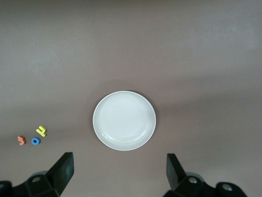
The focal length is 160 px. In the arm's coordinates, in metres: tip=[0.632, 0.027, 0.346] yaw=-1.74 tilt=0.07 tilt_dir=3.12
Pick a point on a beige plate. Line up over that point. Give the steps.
Beige plate: pixel (123, 120)
Where the gripper would land: (126, 97)
Gap right in the picture: about -0.010 m
Gap up in the picture: about -0.076 m
Picture right, in the arm's axes = (cos(yaw), sin(yaw)) = (cos(-1.74), sin(-1.74)) = (-0.168, -0.986)
Picture up, in the arm's axes = (-sin(yaw), cos(yaw)) = (0.986, -0.168)
Move = gap right * picture right + gap up * picture up = -0.010 * (-0.168, -0.986) + (-0.076) * (0.986, -0.168) = (-0.073, 0.023) m
Target = tip + move = (0.632, 0.027) + (-0.073, 0.023) = (0.559, 0.050) m
Distance to move = sqrt((-0.073)^2 + 0.023^2) = 0.077 m
Lined up before moving (within 0.02 m)? 0.077 >= 0.02, so no
